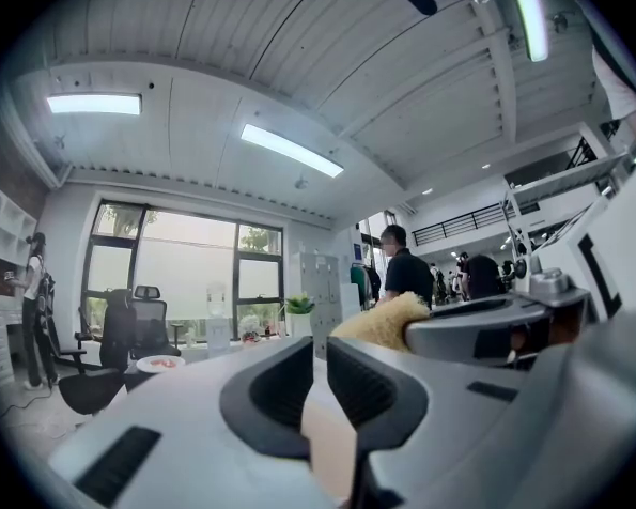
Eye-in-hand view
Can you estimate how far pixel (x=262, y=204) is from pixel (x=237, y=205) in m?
~0.45 meters
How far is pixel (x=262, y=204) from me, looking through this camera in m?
~2.87 meters
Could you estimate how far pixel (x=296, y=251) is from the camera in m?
~3.26 meters
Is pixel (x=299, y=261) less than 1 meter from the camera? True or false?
false
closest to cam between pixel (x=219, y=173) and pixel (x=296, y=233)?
pixel (x=219, y=173)
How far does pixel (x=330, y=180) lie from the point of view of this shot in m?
~2.52 meters
